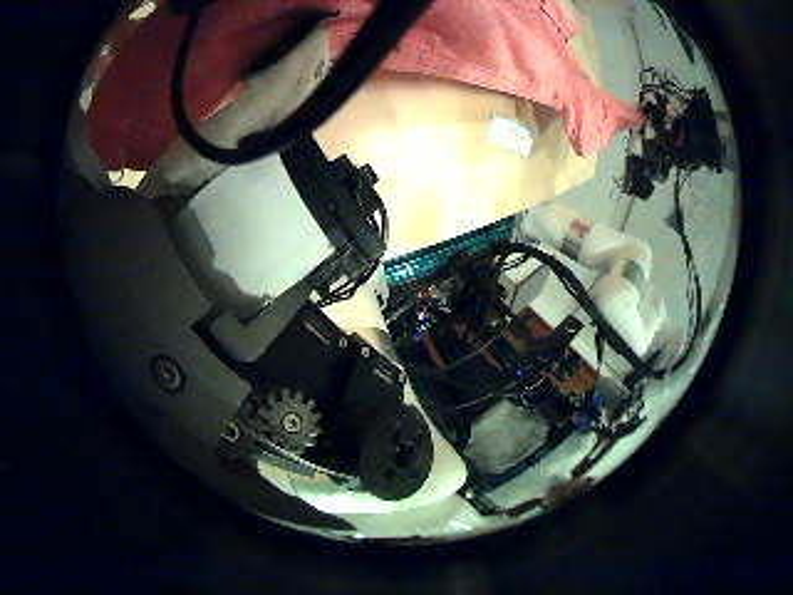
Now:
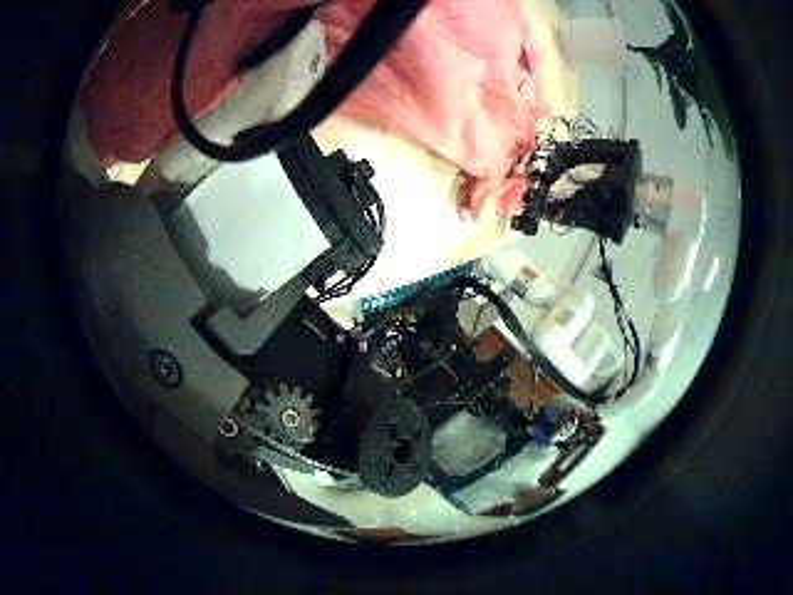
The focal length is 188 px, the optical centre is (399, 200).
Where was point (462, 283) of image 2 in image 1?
[502, 250]
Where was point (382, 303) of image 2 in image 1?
[413, 274]
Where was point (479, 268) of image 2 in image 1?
[521, 230]
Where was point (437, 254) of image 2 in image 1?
[474, 201]
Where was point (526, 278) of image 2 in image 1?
[579, 233]
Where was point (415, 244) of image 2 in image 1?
[445, 185]
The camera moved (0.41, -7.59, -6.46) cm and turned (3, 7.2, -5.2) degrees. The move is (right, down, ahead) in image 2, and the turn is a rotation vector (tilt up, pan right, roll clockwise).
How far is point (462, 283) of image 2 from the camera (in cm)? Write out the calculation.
Same point in image 1: (502, 250)
Lens distortion: too large to triangulate
Depth by eye ≈ 49.4 cm
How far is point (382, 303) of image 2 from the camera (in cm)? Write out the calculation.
Same point in image 1: (413, 274)
Lens distortion: too large to triangulate
Depth by eye ≈ 40.0 cm
